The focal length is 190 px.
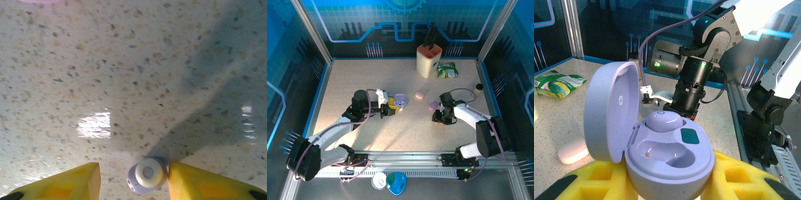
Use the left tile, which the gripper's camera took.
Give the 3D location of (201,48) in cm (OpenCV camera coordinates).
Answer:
(2.7, -2.1, 7.5)

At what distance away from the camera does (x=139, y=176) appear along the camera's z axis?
90mm

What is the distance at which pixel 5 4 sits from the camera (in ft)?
0.30

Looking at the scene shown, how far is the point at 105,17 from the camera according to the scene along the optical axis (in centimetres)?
8.0

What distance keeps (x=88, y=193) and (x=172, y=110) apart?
49 mm

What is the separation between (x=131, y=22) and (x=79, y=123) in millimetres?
60

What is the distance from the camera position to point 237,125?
82 millimetres

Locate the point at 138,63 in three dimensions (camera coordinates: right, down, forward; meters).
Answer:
(0.002, -0.016, 0.084)

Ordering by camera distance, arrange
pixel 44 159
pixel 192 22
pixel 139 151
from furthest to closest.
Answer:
pixel 44 159
pixel 139 151
pixel 192 22

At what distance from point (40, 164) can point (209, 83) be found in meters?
0.12

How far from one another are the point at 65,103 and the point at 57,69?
19 millimetres

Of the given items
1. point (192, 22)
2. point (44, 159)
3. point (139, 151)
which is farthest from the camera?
point (44, 159)

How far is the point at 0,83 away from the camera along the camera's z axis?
0.11m

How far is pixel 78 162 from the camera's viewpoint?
115mm

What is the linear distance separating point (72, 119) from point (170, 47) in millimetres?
65

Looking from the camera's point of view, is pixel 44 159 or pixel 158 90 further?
pixel 44 159

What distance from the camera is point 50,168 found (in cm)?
12.4

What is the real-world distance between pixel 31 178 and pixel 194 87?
0.13 metres

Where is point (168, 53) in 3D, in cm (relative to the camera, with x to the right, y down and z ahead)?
(1.5, -1.9, 7.9)

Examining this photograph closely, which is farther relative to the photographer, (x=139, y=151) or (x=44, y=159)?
(x=44, y=159)

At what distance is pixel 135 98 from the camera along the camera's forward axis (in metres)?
0.09

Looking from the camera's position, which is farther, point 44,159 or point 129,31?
point 44,159

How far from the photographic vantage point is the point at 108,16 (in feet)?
0.26
